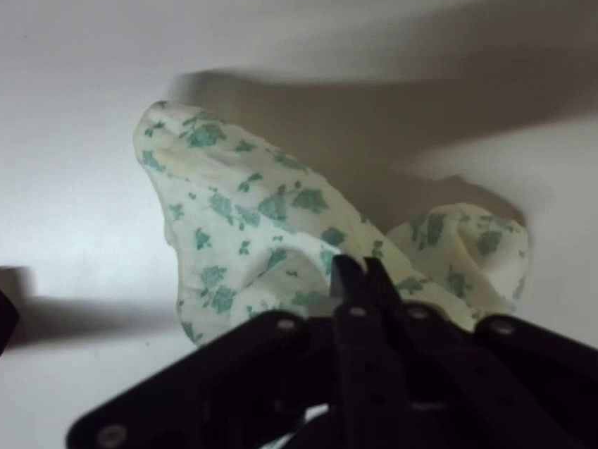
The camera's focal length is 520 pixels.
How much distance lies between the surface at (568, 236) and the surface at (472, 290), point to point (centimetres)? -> 10.2 cm.
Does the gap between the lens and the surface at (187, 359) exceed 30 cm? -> No.
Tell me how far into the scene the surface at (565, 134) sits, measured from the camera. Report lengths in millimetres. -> 271 mm.
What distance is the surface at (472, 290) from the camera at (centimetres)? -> 22.0 cm.
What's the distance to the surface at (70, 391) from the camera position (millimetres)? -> 300 mm.
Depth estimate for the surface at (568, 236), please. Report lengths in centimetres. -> 28.9 cm.
